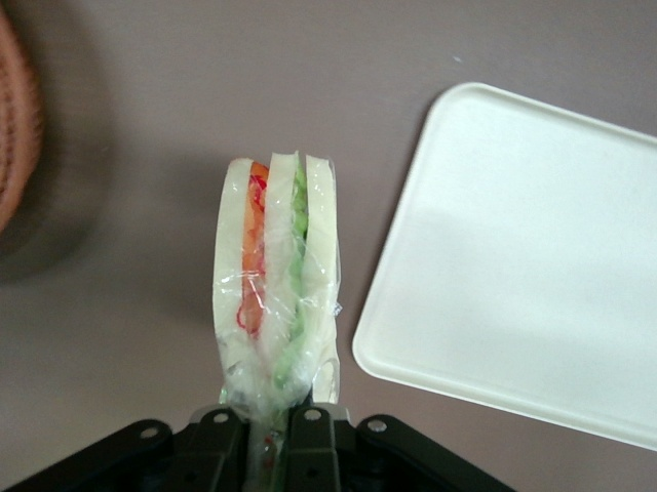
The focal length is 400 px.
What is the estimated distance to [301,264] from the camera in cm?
14.4

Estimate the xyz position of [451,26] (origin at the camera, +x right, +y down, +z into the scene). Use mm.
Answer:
(92, -173, 303)

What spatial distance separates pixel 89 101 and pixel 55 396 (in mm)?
293

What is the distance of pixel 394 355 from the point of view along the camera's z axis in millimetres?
378

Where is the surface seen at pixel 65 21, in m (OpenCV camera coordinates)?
(-0.206, -0.178, 0.307)

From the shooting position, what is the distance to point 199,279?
0.363m

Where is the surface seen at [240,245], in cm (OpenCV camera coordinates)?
(-3.3, -0.2, 14.7)

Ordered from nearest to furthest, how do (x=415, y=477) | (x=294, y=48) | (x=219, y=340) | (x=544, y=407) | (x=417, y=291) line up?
(x=415, y=477)
(x=219, y=340)
(x=294, y=48)
(x=417, y=291)
(x=544, y=407)

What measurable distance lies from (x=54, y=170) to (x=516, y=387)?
46.6cm

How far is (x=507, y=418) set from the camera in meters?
0.397

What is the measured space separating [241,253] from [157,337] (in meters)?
0.283

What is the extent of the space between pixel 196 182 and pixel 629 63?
35.8cm

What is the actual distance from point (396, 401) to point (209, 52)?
355 mm

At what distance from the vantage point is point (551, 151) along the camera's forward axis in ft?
1.066

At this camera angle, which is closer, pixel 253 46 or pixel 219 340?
pixel 219 340

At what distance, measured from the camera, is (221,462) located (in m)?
0.088

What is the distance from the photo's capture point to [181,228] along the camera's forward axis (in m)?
0.351

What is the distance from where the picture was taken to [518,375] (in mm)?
382

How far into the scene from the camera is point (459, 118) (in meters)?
0.320

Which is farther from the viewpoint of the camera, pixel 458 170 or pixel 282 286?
pixel 458 170

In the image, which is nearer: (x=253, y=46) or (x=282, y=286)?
(x=282, y=286)

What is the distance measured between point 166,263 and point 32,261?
0.125m

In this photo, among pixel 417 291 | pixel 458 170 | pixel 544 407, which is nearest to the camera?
pixel 458 170
